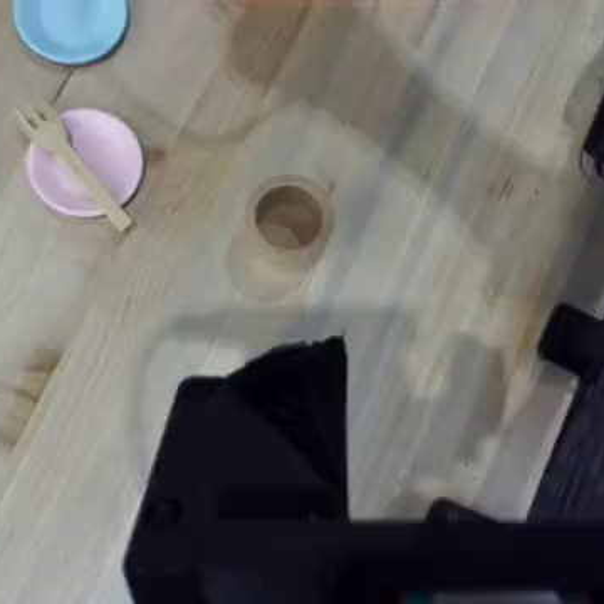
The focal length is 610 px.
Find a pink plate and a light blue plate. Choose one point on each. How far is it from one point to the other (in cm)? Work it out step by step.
Pink plate: at (104, 141), depth ≈ 44.3 cm
Light blue plate: at (71, 31), depth ≈ 45.1 cm
Difference across the image ≈ 8.8 cm
Depth difference = 45.1 - 44.3 = 0.8 cm
Straight-line distance = √(difference across the image² + depth difference²) = √(8.8² + 0.8²) = 8.8 cm
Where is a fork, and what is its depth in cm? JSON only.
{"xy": [37, 116], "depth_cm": 44.3}
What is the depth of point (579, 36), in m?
0.508
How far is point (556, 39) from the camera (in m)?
0.505
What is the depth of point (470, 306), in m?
0.472
